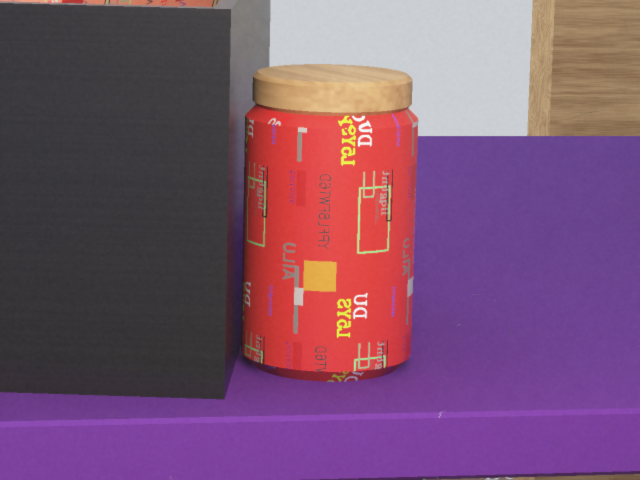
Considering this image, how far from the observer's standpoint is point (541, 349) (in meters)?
1.16

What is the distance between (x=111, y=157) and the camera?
3.384ft

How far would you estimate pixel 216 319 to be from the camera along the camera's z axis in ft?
3.42

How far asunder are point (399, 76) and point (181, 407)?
18.1 cm

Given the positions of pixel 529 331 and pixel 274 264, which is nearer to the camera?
pixel 274 264

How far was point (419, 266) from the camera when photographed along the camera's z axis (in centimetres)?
134.8

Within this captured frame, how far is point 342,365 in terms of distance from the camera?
1.08 meters

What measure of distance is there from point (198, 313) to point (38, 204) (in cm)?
8.3

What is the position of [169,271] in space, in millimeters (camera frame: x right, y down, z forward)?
(-65, 14, 1040)

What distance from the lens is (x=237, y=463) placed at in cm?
102.4

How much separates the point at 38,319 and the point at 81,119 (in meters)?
0.09

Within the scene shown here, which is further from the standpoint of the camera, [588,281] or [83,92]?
[588,281]

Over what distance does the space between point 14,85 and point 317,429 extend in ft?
0.64

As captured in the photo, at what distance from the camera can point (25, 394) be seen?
1.05 m

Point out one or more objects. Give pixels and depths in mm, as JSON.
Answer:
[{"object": "jar", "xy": [329, 222], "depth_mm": 1065}]

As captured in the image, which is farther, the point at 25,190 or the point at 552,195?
the point at 552,195

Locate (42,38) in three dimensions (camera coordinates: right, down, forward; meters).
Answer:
(-0.118, -0.086, 1.023)

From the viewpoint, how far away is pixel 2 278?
1.04m
